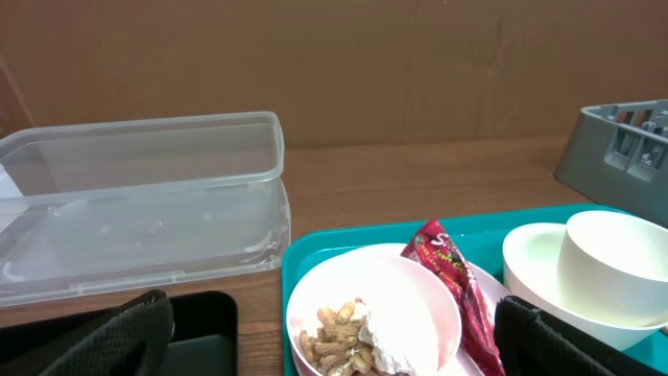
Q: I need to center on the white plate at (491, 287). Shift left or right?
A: right
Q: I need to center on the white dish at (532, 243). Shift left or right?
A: right
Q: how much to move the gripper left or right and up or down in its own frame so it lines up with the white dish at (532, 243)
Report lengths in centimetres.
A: right: 18.7; down: 11.5
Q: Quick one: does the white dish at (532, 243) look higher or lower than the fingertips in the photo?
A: higher
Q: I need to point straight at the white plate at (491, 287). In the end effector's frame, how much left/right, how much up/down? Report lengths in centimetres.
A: right: 13.6; down: 13.5
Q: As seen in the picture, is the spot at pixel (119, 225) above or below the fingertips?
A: above
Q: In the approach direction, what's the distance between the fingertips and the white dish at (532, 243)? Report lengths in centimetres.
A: 19.4
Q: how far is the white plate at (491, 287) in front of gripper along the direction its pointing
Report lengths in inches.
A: 6.2
